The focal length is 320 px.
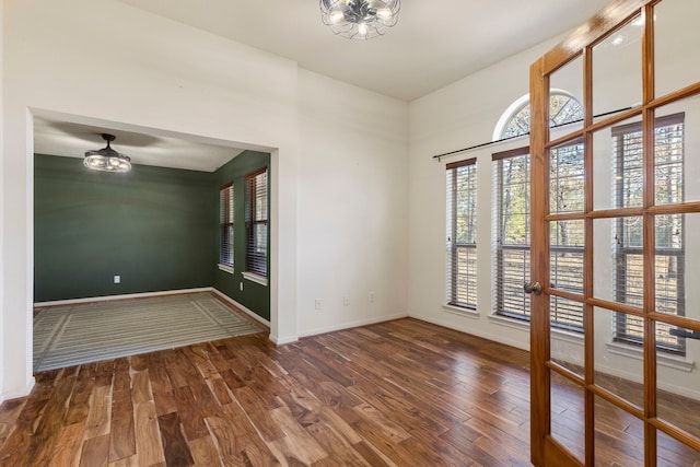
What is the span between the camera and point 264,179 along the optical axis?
4570 mm

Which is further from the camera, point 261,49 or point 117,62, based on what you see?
point 261,49

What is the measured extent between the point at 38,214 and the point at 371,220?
5679 mm

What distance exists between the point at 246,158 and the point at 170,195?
245cm

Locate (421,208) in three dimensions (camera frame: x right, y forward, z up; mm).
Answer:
(995, 4422, 349)

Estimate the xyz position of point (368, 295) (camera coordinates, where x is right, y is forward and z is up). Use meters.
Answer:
(0.24, 4.27, -0.84)

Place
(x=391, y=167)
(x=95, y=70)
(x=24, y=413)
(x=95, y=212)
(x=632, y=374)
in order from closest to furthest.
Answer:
1. (x=632, y=374)
2. (x=24, y=413)
3. (x=95, y=70)
4. (x=391, y=167)
5. (x=95, y=212)

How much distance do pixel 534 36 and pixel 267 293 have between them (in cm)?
407

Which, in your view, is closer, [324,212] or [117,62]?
[117,62]

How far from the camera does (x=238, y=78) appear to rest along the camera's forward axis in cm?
320

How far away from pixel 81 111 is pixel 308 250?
7.79 ft

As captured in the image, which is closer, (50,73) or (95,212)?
(50,73)

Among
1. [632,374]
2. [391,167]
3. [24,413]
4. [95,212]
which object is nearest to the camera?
[632,374]

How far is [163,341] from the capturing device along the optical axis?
11.8 feet

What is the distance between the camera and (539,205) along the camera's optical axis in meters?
1.65

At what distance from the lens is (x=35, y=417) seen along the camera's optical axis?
2.10 m

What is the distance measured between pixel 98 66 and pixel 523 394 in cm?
417

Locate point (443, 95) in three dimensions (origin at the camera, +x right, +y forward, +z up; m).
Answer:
(1.21, 4.12, 1.78)

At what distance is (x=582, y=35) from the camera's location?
1.43m

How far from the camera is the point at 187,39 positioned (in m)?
2.94

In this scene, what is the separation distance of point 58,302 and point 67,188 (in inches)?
78.2

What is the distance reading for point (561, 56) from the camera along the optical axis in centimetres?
155

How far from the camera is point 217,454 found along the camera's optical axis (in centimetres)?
175
